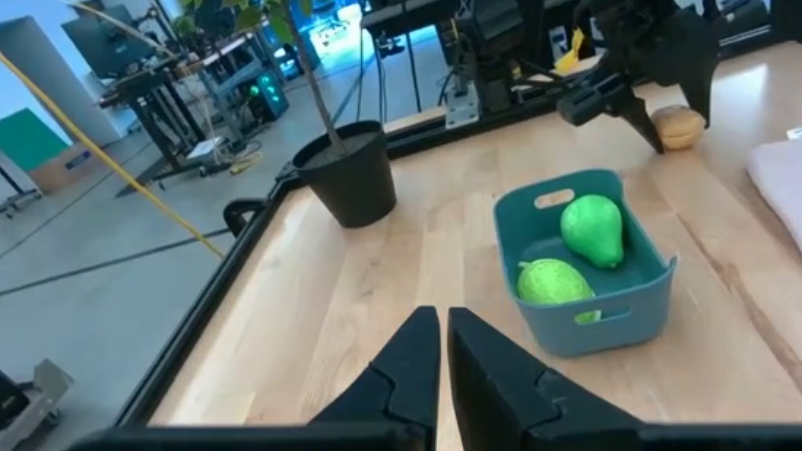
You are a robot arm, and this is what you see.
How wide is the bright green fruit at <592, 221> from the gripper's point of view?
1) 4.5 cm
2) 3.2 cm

1)

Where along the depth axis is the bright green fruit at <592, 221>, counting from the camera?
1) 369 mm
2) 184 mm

1)

